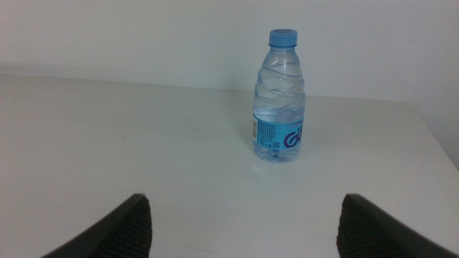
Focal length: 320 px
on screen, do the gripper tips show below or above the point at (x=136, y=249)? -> above
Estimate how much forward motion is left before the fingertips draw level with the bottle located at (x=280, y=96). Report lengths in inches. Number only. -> 10.7
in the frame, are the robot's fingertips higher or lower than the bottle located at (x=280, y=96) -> lower
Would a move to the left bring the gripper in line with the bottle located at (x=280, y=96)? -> no
